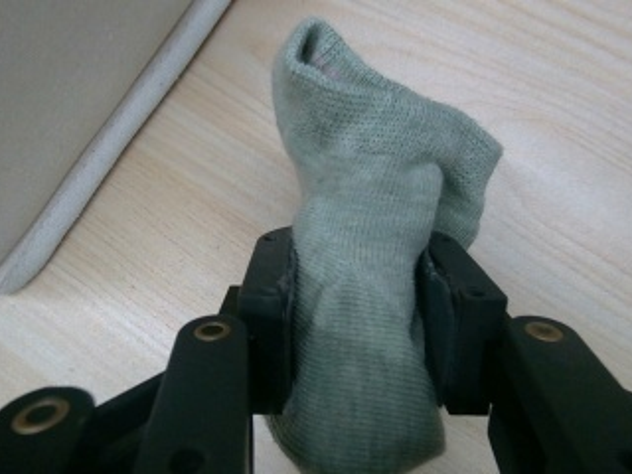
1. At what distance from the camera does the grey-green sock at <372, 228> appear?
Approximately 9 centimeters
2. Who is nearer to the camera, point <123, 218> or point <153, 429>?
Point <153, 429>
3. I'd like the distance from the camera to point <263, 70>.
Approximately 15 centimeters
